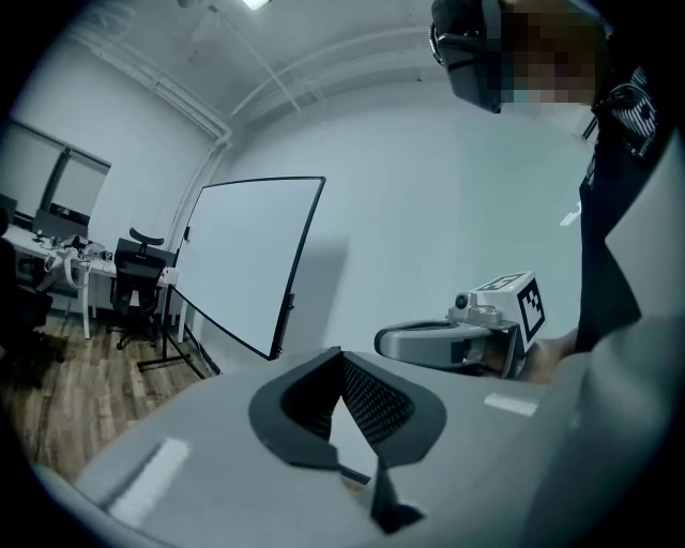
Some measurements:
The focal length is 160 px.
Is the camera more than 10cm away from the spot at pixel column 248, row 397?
No.

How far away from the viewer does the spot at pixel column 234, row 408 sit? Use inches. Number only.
1.8

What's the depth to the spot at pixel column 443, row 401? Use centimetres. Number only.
4.8

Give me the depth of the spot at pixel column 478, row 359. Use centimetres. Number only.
11.3

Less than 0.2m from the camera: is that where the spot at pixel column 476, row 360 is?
Yes.

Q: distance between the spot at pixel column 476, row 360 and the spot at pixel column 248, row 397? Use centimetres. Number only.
17.5

